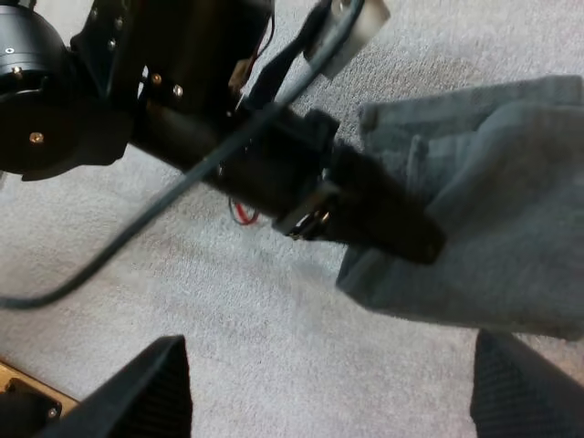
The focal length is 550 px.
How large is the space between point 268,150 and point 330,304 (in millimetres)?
183

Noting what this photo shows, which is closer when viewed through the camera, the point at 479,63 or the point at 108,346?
the point at 479,63

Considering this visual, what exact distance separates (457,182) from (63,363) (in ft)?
1.264

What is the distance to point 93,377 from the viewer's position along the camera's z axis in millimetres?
487

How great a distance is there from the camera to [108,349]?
1.601 ft

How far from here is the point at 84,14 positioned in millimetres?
626

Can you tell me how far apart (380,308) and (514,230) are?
9.7cm

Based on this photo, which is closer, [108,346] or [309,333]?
[309,333]

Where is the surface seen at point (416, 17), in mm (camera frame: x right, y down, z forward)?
(89, -158, 422)

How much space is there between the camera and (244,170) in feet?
0.791

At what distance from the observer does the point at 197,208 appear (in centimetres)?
47.9

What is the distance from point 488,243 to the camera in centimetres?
32.6

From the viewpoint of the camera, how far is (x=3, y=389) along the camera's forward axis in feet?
1.697

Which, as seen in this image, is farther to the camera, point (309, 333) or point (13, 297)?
point (13, 297)

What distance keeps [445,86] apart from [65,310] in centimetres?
39.1

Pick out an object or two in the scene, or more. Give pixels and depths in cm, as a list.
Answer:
- towel (493, 228): 32.6 cm

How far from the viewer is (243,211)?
45.5cm

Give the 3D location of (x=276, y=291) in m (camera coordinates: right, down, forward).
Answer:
(-0.016, 0.049, 0.421)
